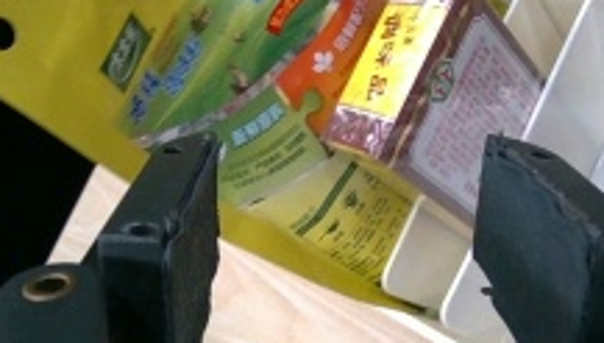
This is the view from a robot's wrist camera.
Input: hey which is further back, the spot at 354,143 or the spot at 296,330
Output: The spot at 296,330
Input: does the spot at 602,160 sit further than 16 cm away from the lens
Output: Yes
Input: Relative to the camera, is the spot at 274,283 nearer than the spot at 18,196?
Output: Yes
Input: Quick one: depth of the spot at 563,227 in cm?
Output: 7.7 cm
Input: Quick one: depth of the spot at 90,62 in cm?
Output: 12.4 cm
